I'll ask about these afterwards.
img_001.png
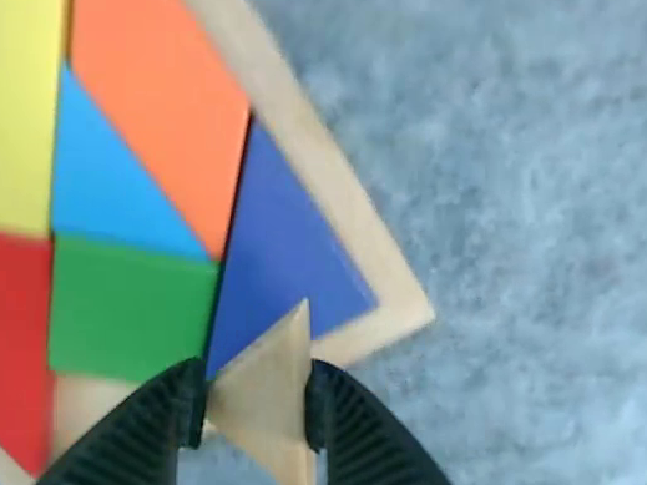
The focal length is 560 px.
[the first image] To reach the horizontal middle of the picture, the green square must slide right.
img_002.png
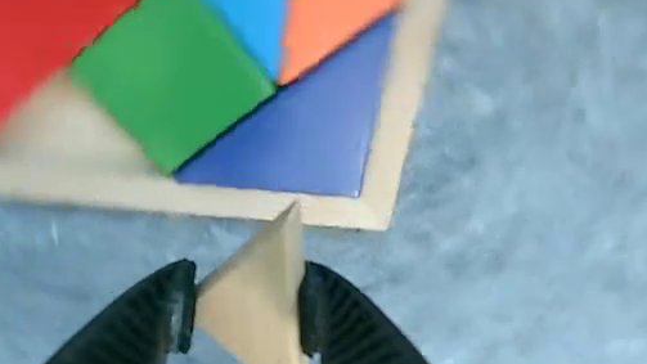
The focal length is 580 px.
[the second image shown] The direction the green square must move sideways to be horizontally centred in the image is right.
